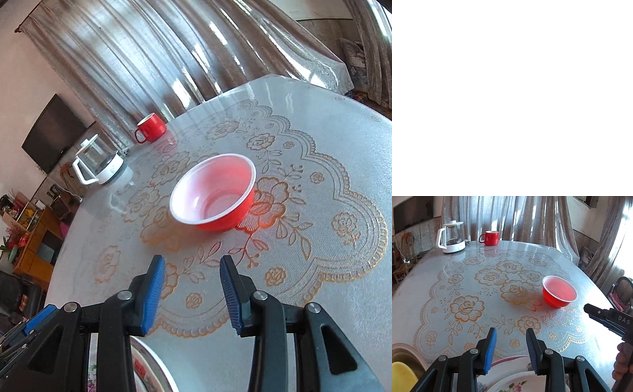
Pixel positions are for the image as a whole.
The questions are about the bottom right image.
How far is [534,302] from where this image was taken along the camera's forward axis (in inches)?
11.98

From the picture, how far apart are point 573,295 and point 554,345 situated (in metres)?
0.160

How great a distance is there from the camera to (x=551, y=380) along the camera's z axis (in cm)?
4.5

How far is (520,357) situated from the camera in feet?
0.491

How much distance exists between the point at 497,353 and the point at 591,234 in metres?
3.049

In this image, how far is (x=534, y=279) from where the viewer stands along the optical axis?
0.393m

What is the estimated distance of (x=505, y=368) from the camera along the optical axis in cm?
13.4

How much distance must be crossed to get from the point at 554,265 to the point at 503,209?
144.8 cm

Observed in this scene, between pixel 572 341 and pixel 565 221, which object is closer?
pixel 572 341

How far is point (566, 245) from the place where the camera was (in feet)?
5.258

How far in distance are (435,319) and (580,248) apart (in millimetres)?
2946

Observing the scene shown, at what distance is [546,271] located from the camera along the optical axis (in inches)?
18.04

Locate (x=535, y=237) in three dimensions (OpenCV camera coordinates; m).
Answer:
(0.381, -0.937, 1.582)

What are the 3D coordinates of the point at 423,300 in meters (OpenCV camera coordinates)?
(-0.267, 0.013, 0.243)

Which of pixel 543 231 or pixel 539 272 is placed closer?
pixel 539 272

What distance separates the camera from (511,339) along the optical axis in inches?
8.36

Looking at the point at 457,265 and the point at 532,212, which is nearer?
the point at 457,265
